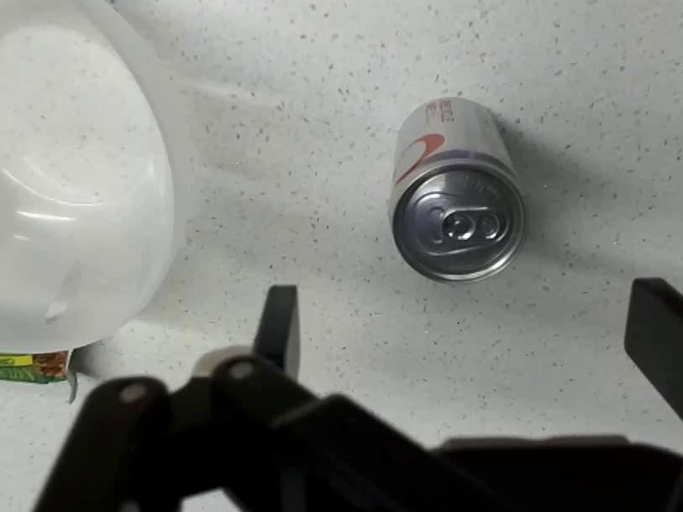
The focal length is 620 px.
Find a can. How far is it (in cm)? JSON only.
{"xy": [456, 207], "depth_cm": 23.8}
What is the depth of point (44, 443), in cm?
46.8
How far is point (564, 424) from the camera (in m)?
0.404
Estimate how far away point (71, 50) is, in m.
0.334
